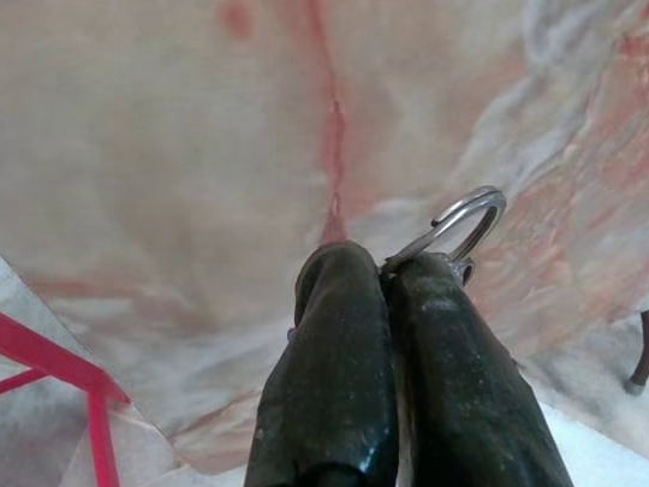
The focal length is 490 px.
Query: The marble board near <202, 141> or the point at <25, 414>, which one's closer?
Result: the marble board near <202, 141>
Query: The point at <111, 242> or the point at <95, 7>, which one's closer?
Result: the point at <95, 7>
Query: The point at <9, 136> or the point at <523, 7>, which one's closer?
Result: the point at <9, 136>
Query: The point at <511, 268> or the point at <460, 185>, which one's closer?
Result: the point at <460, 185>
